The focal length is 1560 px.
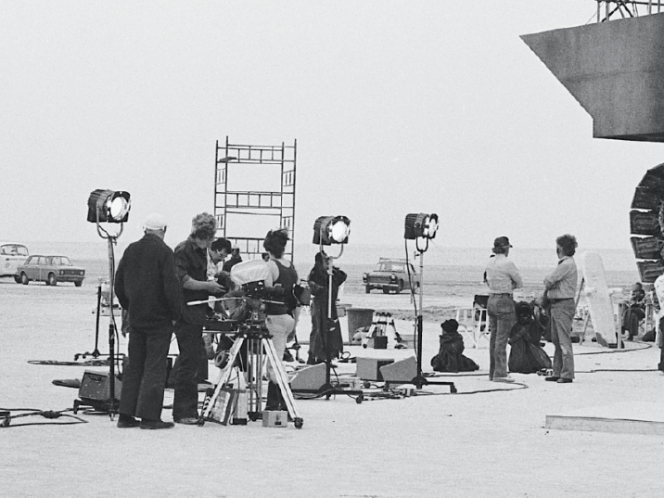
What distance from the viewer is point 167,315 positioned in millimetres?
13186

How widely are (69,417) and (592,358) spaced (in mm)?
12935

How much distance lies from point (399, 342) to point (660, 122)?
6.95m

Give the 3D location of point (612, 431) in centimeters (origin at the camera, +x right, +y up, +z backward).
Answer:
(242, -158, -1339)

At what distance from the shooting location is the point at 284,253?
17.4m

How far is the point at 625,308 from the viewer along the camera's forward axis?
31816 mm

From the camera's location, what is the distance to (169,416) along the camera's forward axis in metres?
14.5

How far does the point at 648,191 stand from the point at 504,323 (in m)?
15.0

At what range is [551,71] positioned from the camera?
31.1 meters

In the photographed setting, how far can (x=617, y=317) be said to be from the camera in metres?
33.6

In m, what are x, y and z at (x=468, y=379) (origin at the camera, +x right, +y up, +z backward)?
(1.73, -1.66, -19.72)

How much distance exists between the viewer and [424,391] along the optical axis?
17437 millimetres

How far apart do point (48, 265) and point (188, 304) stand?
58.4 meters

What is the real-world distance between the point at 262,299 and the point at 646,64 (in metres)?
16.9

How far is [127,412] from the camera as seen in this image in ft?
43.3

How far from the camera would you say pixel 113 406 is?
1411 centimetres

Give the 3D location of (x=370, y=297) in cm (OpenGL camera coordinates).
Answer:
(149, -187, -6036)
